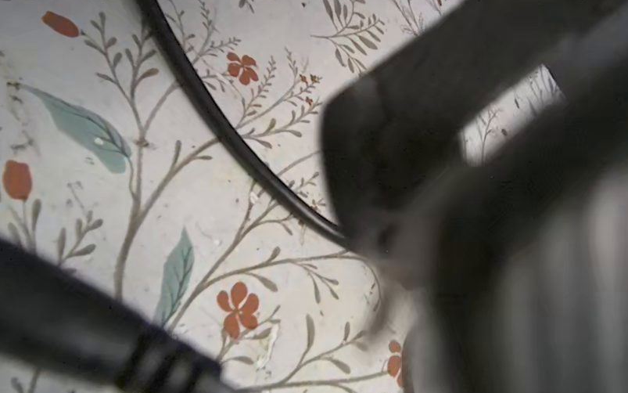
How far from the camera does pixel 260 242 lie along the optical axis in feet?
0.62

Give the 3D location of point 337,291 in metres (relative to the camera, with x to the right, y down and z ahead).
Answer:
(0.011, 0.034, 0.202)

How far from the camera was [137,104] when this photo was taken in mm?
177

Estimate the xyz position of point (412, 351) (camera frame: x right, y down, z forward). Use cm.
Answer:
(4.2, 6.0, 21.6)

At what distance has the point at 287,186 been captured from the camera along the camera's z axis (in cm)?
19.6

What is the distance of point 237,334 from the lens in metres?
0.17

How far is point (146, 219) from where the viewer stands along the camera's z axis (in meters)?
0.17

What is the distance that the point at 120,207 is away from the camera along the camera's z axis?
161 millimetres

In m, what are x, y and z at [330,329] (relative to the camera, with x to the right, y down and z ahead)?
(0.008, 0.045, 0.193)

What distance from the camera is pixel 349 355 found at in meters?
0.19

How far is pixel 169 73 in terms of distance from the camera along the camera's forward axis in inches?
7.46

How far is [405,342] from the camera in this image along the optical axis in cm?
21.6

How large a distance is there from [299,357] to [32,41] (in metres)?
0.12
